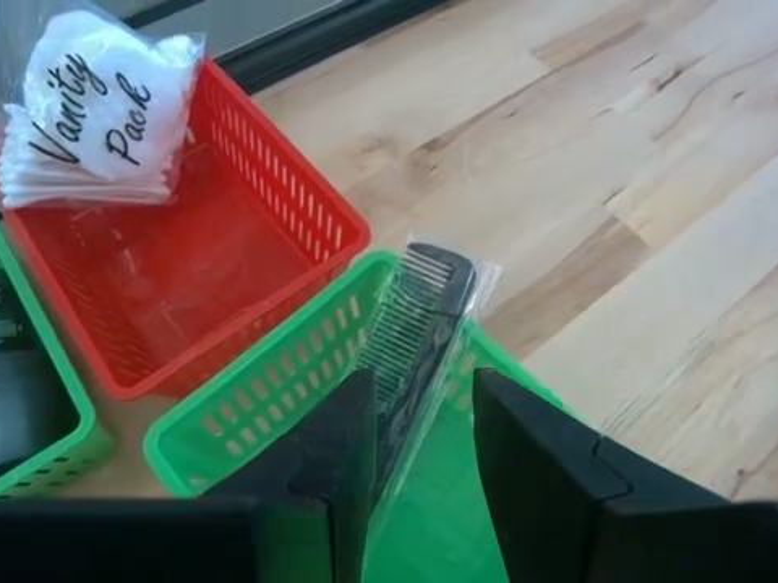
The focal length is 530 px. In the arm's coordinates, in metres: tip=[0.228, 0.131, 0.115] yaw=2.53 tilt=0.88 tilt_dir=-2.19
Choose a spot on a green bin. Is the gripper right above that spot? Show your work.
Green bin: at (433, 540)
Where the gripper would land: (405, 496)
Gap right in the picture ≈ 0.011 m
Gap up in the picture ≈ -0.017 m
Picture right, in the arm's axes = (cos(yaw), sin(yaw)) = (cos(2.53), sin(2.53)) = (-0.819, 0.574)
Picture up, in the arm's axes = (-sin(yaw), cos(yaw)) = (-0.574, -0.819)
Move = gap right × picture right + gap up × picture up = 0.011 × (-0.819, 0.574) + (-0.017) × (-0.574, -0.819) = (0.001, 0.020) m
Target = tip + move = (0.228, 0.131) + (0.001, 0.020) = (0.229, 0.151) m
Distance to move = √(0.001² + 0.020²) = 0.02002 m
Lined up (within 0.02 m)? 0.02002 ≥ 0.02, so no
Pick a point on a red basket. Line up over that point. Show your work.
Red basket: at (174, 280)
Where the gripper would land: (405, 496)
Gap right in the picture ≈ -0.115 m
Gap up in the picture ≈ 0.100 m
Picture right, in the arm's axes = (cos(yaw), sin(yaw)) = (cos(2.53), sin(2.53)) = (-0.819, 0.574)
Picture up, in the arm's axes = (-sin(yaw), cos(yaw)) = (-0.574, -0.819)
Move = gap right × picture right + gap up × picture up = -0.115 × (-0.819, 0.574) + 0.100 × (-0.574, -0.819) = (0.037, -0.148) m
Target = tip + move = (0.228, 0.131) + (0.037, -0.148) = (0.265, -0.017) m
Distance to move = √(0.037² + (-0.148)²) = 0.153 m
Lined up before moving (within 0.02 m)? 0.153 ≥ 0.02, so no
